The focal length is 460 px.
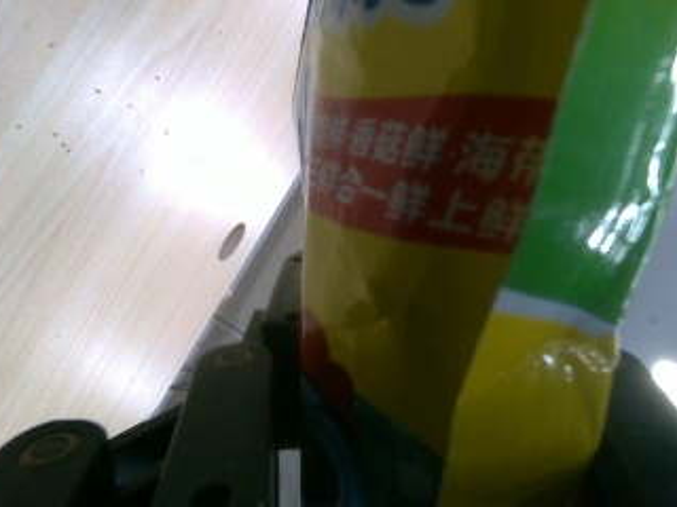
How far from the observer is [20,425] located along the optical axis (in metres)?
0.330

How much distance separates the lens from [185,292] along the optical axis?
47.5 centimetres

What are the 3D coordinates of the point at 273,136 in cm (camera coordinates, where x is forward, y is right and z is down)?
(47.0, -6.5, -12.0)

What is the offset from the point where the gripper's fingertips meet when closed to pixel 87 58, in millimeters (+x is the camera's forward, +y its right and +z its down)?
(105, -129, -99)

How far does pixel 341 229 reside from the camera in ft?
0.207

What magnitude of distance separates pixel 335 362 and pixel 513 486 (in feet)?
0.095

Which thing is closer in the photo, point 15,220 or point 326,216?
point 326,216

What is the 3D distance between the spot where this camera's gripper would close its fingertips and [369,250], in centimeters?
5.3

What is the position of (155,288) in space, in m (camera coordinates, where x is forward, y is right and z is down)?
(0.409, -0.161, 0.031)

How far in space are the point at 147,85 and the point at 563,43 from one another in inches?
10.43

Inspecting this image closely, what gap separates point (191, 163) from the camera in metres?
0.353

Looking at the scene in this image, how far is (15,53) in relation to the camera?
185mm

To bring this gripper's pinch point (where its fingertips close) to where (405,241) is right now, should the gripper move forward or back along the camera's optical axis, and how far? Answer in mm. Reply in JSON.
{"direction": "back", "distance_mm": 55}

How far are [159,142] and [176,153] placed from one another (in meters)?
0.025

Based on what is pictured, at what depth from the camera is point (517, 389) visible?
57 millimetres

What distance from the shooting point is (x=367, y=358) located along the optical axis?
0.210 feet

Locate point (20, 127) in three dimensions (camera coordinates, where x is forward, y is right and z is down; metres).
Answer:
(0.205, -0.140, -0.056)

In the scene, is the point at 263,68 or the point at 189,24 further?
the point at 263,68

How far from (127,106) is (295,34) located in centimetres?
18.9

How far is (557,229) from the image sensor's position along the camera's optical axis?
5.2 cm

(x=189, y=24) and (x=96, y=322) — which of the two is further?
(x=96, y=322)

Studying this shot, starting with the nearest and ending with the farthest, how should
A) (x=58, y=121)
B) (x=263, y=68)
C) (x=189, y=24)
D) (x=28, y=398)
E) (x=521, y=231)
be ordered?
(x=521, y=231) < (x=58, y=121) < (x=189, y=24) < (x=28, y=398) < (x=263, y=68)

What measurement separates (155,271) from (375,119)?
0.374 m

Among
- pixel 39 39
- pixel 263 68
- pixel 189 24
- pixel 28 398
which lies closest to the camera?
pixel 39 39

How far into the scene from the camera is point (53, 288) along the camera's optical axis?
0.284 m

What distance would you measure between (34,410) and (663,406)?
1.286 ft

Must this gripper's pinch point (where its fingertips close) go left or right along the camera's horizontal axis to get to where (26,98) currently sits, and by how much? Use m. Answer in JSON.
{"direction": "left", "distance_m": 0.146}
